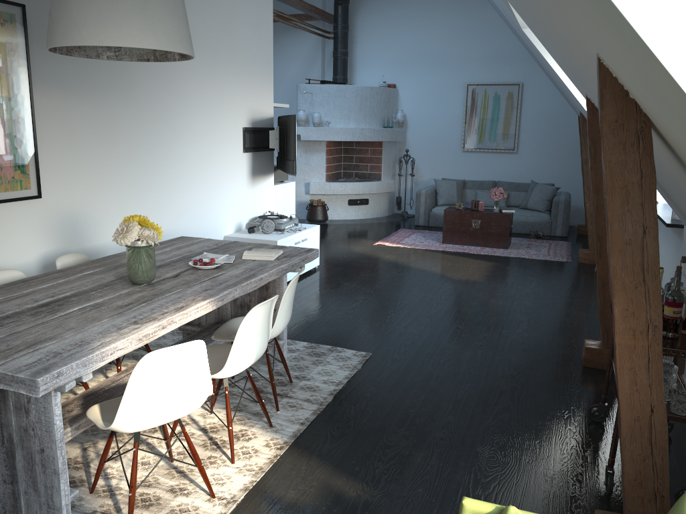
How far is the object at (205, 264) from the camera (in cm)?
355.8
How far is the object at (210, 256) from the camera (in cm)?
377.4
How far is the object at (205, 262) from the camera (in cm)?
355.1
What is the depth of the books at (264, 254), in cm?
387.1
